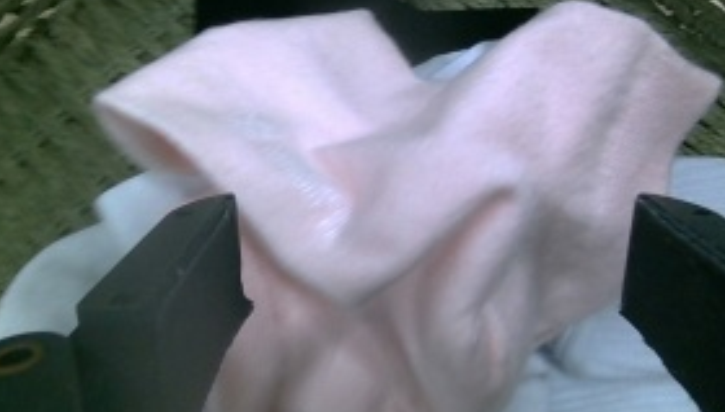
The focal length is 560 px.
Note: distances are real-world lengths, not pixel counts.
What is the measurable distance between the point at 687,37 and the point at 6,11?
0.23 metres

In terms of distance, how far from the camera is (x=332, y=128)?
0.439ft

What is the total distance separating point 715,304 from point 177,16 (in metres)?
0.19

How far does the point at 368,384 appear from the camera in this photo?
0.15 m

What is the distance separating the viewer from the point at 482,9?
0.637 ft

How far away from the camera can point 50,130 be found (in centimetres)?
19.6

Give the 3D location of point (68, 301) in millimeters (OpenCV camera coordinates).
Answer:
(-83, 27, 162)

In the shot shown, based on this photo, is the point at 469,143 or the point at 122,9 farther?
the point at 122,9

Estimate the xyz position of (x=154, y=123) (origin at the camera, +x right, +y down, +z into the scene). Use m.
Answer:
(-0.045, -0.018, 0.123)

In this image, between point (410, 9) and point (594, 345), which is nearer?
point (594, 345)

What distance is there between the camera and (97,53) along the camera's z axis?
200 mm

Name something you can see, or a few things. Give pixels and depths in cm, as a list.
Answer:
- pink sock (418, 224): 12.7 cm

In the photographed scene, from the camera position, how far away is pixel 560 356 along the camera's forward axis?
15.8 centimetres

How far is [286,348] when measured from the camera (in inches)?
5.71

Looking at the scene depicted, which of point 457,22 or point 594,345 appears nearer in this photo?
point 594,345

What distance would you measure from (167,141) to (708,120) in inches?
7.09

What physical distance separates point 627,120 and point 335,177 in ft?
0.22

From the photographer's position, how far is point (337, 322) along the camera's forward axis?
0.15 meters
